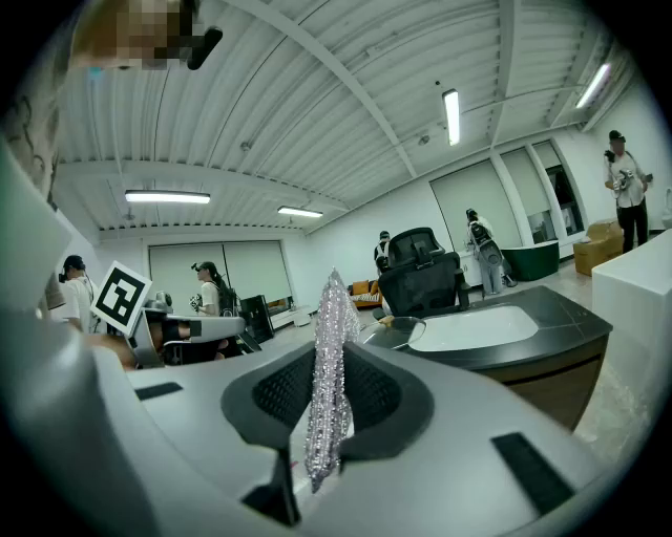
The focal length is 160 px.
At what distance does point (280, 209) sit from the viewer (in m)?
2.81

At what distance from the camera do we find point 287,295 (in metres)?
4.55

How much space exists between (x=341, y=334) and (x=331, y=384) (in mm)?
36

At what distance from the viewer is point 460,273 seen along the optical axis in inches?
22.92

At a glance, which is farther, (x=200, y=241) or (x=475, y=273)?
(x=200, y=241)

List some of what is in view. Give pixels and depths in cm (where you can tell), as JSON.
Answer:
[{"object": "white oval sink basin", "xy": [477, 327], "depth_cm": 43.5}, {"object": "round glass pot lid", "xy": [393, 333]}, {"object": "black office chair", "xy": [420, 275], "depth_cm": 82.9}, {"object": "black countertop", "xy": [558, 339]}]

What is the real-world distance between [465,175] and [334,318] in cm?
441.1

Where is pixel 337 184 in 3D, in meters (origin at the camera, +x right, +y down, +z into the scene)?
(0.063, -1.736, 3.146)

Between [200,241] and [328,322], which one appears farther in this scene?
[200,241]

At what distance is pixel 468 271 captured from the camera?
246.8 centimetres

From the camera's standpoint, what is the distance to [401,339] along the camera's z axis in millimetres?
547

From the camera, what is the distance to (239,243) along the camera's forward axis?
12.624ft

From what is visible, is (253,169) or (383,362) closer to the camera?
(383,362)

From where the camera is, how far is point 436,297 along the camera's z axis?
2.880 ft

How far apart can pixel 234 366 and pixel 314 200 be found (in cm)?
350.0

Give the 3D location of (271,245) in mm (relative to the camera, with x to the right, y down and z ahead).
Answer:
(-1883, -584, 4511)

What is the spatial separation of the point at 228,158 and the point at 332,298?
8.423 feet

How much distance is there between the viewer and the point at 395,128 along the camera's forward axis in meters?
1.83
